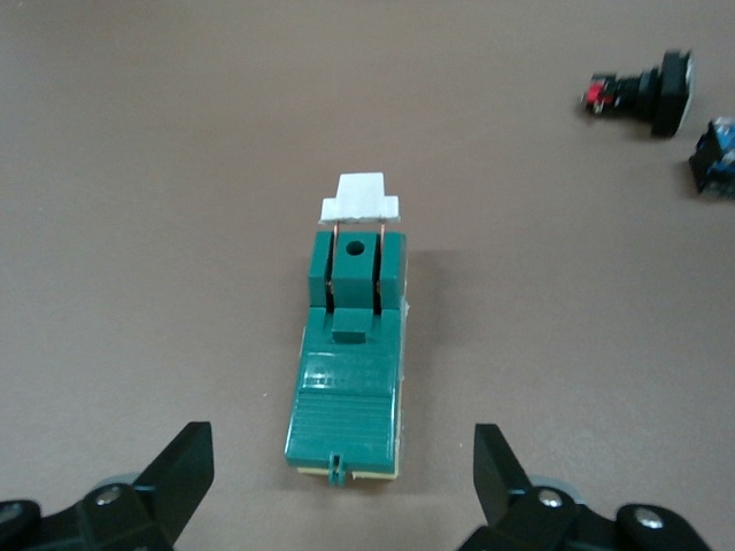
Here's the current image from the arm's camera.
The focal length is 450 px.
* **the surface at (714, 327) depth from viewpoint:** 22.0 cm
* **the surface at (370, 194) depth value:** 21.6 cm
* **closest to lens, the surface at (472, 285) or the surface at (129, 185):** The surface at (472, 285)
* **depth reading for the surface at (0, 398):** 22.9 cm
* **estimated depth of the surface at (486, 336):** 22.7 cm
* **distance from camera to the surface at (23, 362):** 24.1 cm
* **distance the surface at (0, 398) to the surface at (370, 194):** 21.8 cm
